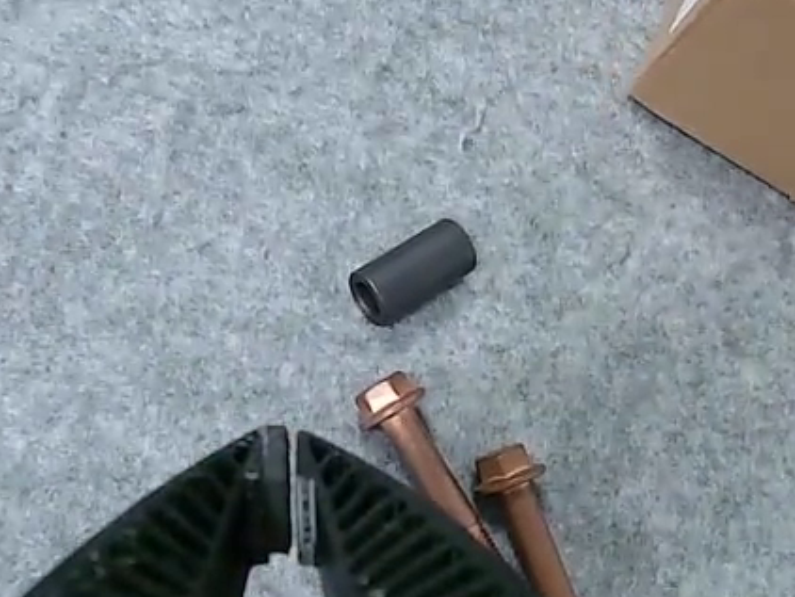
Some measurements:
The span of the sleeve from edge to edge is 0.018 metres.
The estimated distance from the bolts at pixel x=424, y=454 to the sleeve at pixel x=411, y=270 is 0.051 metres.
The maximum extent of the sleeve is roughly 0.037 metres.
